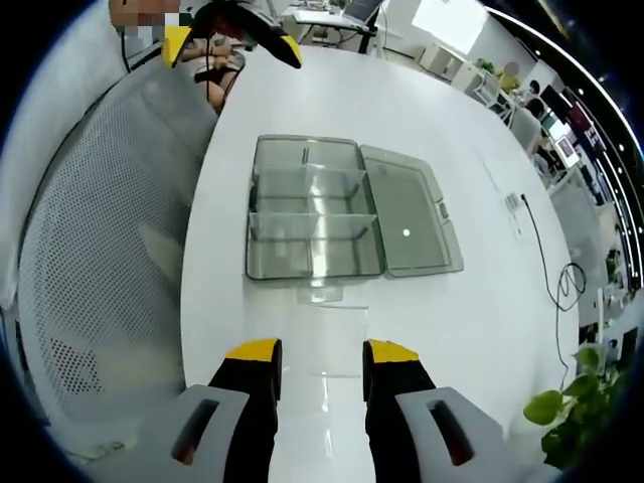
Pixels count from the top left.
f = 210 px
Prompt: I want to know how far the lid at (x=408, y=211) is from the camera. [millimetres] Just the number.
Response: 235

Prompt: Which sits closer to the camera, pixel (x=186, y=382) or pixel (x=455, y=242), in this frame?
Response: pixel (x=186, y=382)

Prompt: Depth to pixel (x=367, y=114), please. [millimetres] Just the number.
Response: 343

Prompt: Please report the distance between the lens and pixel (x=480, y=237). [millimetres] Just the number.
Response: 282

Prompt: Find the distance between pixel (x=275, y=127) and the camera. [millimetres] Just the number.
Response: 285

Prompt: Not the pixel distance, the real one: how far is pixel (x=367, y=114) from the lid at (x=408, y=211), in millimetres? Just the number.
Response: 236

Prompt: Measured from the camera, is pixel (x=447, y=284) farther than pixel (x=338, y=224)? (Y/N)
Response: Y

